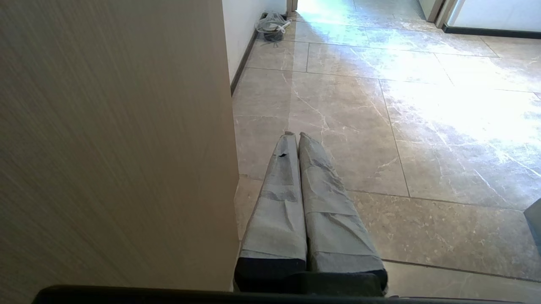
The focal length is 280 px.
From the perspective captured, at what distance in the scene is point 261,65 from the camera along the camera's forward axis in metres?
1.630

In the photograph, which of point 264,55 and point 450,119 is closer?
point 450,119

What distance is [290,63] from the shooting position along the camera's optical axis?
5.429 feet

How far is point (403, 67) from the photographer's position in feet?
5.422

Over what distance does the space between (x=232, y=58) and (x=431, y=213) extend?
3.610ft

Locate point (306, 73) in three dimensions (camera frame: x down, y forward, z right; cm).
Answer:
(-47.9, 157.1, 20.7)

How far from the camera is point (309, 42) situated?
6.146 feet

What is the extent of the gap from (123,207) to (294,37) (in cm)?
192.4

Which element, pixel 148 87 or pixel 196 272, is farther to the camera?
pixel 196 272

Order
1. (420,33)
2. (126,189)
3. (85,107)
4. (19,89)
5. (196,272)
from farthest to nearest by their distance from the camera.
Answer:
(420,33), (196,272), (126,189), (85,107), (19,89)

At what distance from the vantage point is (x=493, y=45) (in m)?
1.904

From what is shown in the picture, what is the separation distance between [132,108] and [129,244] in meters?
0.126

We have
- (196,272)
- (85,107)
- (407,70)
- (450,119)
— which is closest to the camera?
(85,107)

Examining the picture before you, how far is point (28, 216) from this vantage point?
15.4cm

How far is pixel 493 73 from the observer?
1.635 metres

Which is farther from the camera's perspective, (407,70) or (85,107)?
(407,70)

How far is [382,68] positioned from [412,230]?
3.603ft

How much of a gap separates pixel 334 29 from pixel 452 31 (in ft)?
2.909

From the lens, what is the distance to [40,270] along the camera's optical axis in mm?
165

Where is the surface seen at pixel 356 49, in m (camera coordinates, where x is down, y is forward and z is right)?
(-0.720, 1.816, 0.575)

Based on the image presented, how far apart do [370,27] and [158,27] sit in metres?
2.205

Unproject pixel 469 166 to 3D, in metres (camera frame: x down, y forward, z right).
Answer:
(0.035, 1.092, 0.801)

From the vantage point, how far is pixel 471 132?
1240 mm
